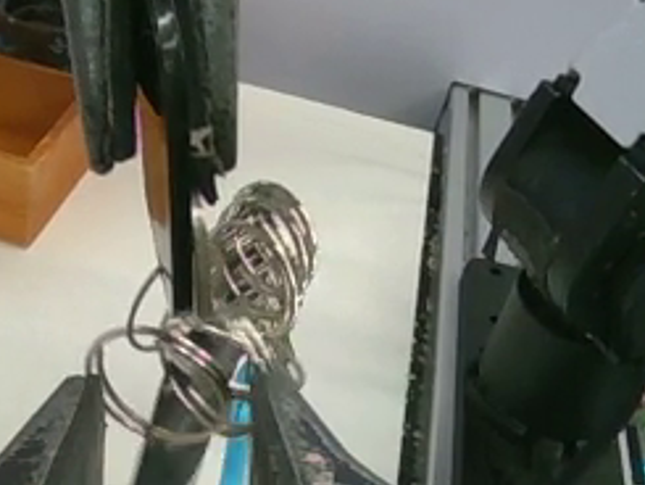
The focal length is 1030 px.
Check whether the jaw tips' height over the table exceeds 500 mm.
nope
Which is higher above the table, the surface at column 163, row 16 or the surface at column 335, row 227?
surface at column 163, row 16
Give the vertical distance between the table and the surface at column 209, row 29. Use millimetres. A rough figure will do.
270
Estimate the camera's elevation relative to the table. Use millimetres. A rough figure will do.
316
